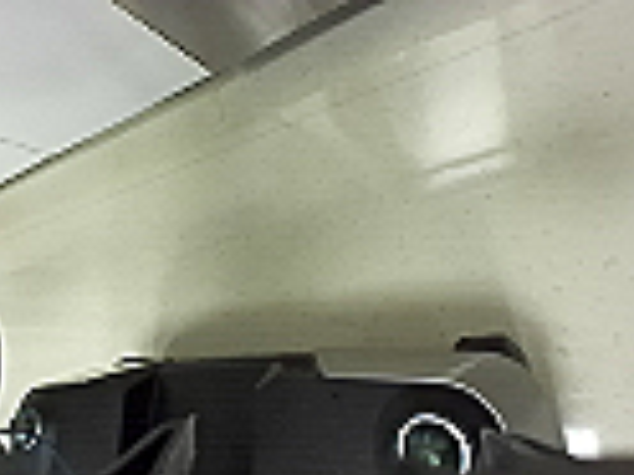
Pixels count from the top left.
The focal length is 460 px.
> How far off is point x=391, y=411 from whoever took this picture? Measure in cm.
The range from the camera to point x=391, y=411 is 38.6 centimeters.
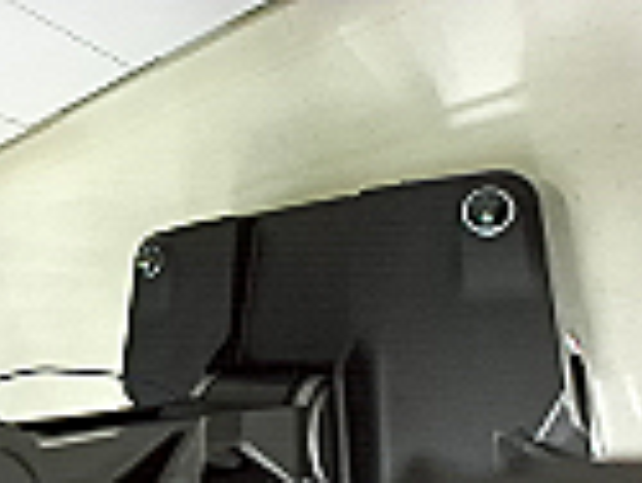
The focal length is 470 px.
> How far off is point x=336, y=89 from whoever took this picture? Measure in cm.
The range from the camera to point x=336, y=89 is 97.1 centimeters.
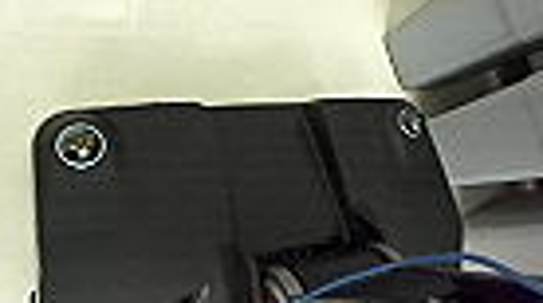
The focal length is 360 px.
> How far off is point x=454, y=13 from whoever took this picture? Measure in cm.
The range from the camera to point x=454, y=13 is 90.3 centimeters.
